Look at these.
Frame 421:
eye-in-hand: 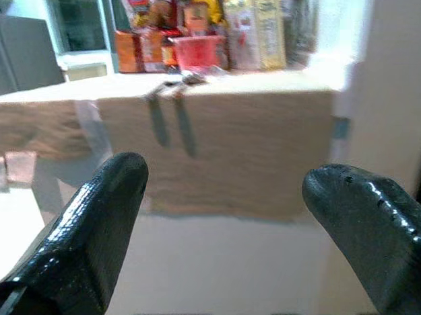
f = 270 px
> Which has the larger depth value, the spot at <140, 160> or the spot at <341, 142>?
spot at <341, 142>
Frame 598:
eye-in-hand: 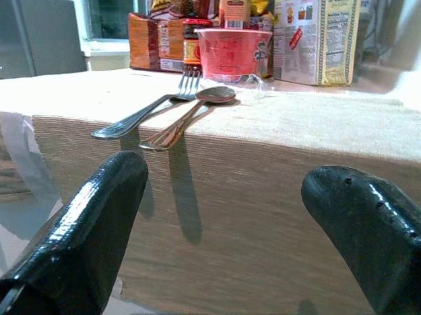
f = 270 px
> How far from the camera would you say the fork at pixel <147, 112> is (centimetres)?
23.0
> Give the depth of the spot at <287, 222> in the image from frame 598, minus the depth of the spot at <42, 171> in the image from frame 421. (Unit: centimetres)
-31.3
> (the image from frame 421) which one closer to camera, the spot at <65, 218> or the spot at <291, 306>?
spot at <65, 218>
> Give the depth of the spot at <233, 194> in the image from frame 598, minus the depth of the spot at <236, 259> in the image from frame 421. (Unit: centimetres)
-31.0
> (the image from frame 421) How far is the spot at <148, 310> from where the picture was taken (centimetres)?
63.0
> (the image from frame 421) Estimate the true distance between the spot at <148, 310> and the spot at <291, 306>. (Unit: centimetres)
32.2
